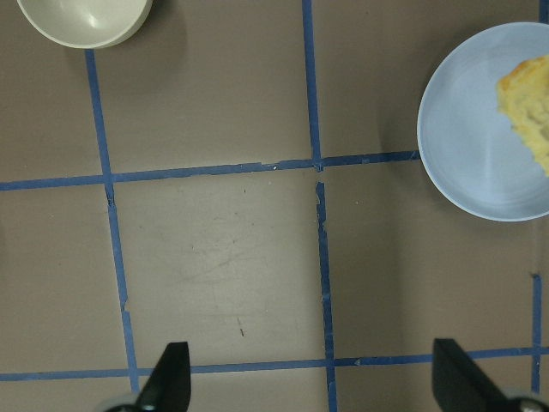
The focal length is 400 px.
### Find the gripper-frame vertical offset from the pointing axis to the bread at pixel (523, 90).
144 millimetres up

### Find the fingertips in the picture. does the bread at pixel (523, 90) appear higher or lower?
Higher

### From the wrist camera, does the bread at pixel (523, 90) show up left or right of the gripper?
Right

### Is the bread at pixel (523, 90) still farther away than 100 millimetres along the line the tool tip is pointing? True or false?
True

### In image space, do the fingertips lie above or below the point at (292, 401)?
Above

